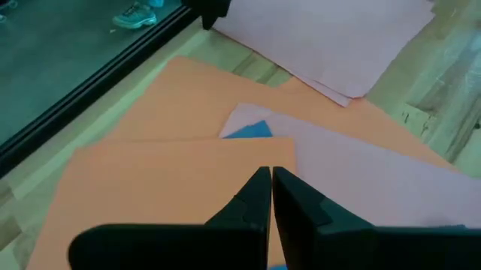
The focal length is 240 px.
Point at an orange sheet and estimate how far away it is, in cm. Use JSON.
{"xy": [132, 182], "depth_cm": 30.3}
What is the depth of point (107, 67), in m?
0.392
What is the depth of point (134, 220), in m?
0.281
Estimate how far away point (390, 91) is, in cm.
32.1
